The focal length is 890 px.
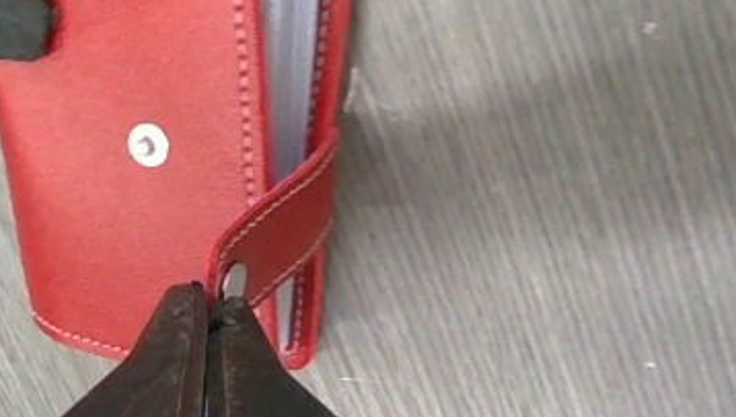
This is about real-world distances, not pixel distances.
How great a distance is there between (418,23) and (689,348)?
8.5 centimetres

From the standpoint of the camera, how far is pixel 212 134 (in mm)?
169

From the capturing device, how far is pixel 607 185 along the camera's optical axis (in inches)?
7.14

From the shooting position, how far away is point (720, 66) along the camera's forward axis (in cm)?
16.8

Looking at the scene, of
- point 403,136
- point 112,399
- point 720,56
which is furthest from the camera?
point 403,136

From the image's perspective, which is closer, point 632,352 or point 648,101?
point 648,101

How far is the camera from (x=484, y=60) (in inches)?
6.99

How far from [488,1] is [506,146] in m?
0.03

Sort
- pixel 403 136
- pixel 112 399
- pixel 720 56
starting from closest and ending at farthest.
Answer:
pixel 112 399 < pixel 720 56 < pixel 403 136

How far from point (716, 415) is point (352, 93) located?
0.328ft

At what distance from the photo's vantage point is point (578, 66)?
0.17m

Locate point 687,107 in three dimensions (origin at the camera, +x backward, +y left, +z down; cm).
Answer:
(-17.2, -5.7, -1.8)

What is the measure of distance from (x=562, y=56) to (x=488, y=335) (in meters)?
0.06

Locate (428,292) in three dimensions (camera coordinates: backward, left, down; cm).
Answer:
(-20.2, -1.3, 1.9)

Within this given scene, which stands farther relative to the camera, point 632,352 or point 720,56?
point 632,352

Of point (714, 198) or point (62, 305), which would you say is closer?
point (714, 198)

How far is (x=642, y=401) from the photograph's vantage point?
0.651 ft

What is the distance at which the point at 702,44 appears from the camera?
16.7 cm

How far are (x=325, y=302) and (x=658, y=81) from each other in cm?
8.6

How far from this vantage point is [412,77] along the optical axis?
0.18m

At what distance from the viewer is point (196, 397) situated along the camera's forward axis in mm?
98

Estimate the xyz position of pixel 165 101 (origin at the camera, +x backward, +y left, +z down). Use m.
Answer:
(-0.169, 0.039, -0.021)

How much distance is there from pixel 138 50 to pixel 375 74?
0.05 metres
